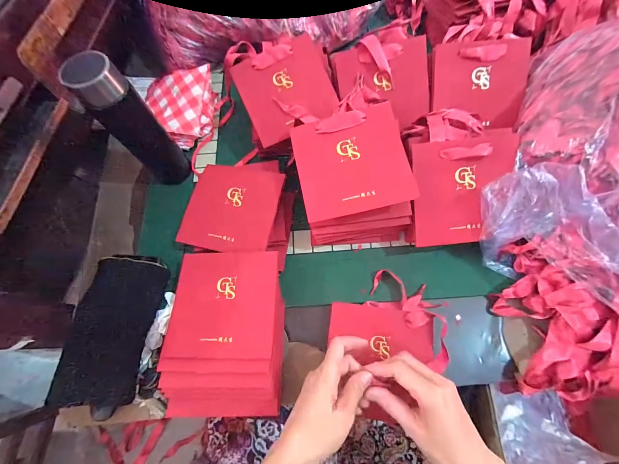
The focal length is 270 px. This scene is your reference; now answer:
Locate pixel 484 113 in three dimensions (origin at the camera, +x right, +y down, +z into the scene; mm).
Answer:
(277, -188, 433)

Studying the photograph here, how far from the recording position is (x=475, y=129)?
14.50 inches

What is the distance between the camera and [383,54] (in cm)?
41.8

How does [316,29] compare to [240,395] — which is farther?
[316,29]

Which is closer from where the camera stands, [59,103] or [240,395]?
[240,395]

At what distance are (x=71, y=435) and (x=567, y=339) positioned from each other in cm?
108.7

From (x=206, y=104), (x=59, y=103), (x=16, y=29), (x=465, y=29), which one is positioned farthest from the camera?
(x=206, y=104)

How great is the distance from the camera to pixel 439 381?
27.7cm

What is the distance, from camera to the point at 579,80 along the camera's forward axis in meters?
0.349

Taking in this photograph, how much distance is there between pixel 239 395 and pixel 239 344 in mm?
60

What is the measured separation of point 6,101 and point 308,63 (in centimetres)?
38.6

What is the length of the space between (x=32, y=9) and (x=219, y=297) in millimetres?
425

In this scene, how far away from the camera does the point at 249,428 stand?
42.7 centimetres

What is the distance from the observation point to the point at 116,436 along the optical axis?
0.769 metres

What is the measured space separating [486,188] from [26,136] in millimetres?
582

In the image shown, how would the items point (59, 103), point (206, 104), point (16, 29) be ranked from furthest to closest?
point (206, 104), point (59, 103), point (16, 29)

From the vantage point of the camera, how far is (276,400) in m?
0.341

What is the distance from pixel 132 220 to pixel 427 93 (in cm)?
53.2

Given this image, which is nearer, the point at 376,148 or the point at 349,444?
the point at 376,148

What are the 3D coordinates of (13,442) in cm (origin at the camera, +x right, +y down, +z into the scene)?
(-67.1, 47.7, 61.8)

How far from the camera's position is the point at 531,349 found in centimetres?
36.3

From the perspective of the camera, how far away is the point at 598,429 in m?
0.596

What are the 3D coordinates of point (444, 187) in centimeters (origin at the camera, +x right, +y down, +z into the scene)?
(18.1, -6.0, 36.8)
